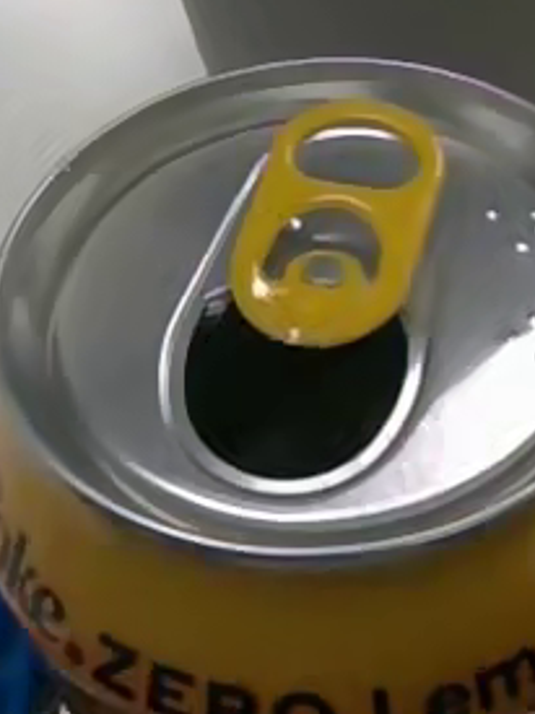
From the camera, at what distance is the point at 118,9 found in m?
0.359

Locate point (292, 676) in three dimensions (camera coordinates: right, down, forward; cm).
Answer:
(0.2, 2.4, 8.4)

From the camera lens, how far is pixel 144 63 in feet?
1.100

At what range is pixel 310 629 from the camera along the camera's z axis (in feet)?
0.270

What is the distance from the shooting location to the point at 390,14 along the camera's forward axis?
0.665ft

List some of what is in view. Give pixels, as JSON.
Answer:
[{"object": "can", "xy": [323, 432]}]

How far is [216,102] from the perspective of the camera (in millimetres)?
108

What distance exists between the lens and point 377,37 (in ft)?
0.689

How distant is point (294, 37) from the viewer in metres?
0.224

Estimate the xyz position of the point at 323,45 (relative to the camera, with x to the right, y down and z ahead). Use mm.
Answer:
(12, -69, 220)

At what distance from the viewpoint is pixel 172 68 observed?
33.1 cm
